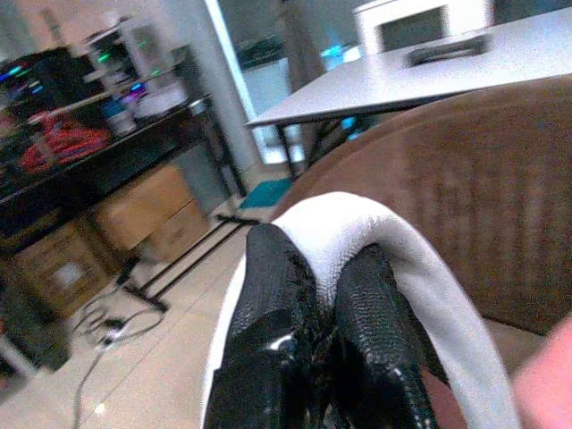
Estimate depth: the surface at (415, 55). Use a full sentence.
The distance between the lens and the surface at (415, 55) is 96.0 cm.
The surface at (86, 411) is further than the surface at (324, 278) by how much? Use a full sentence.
Relative to the surface at (324, 278), the surface at (86, 411) is further back by 115.5 cm.
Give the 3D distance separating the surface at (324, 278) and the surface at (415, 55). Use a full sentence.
Taking depth into account, the surface at (324, 278) and the surface at (415, 55) are 104.1 cm apart.
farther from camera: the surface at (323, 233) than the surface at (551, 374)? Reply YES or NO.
NO.
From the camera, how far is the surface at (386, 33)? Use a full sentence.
Relative to the camera, the surface at (386, 33) sits at a depth of 131.0 cm.
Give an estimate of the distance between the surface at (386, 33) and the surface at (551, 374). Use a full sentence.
In the real scene, the surface at (386, 33) and the surface at (551, 374) are separated by 123.0 cm, point to point.
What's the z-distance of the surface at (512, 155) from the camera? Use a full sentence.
The distance between the lens and the surface at (512, 155) is 54.4 cm.
